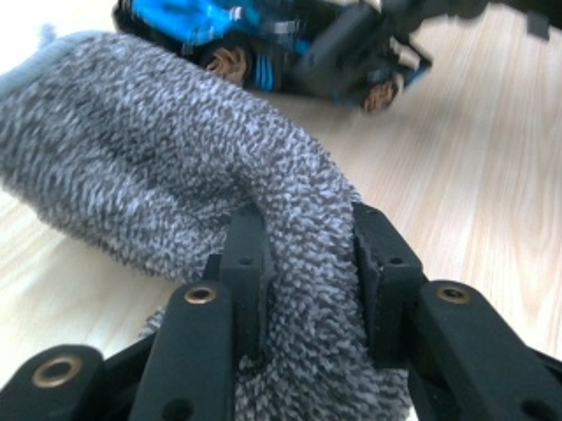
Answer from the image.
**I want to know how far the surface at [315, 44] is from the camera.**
15.3 cm.

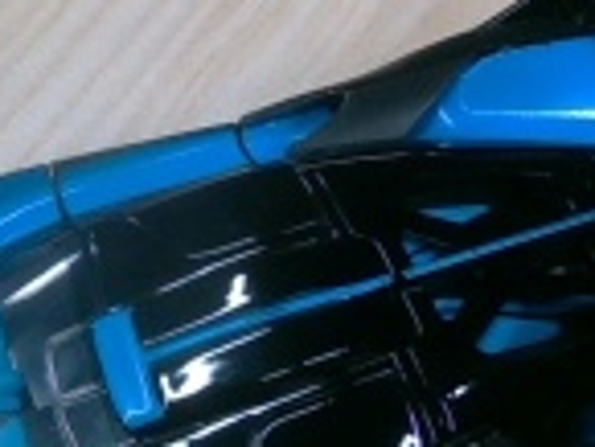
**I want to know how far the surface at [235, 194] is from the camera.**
9.9 cm.

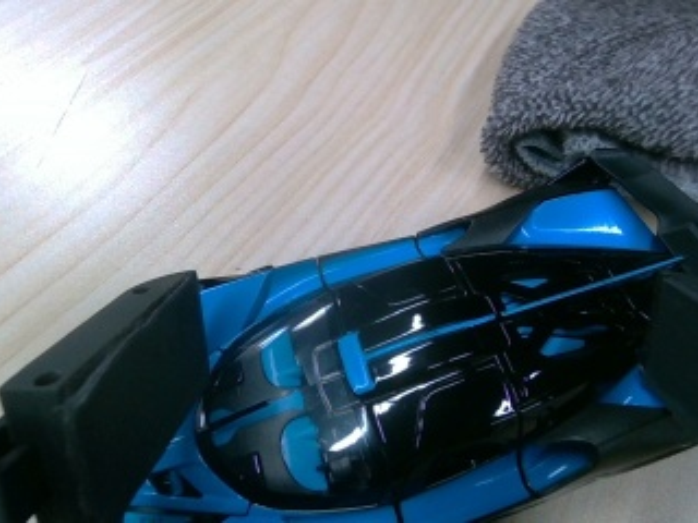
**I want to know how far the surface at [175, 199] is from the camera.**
15.1 cm.

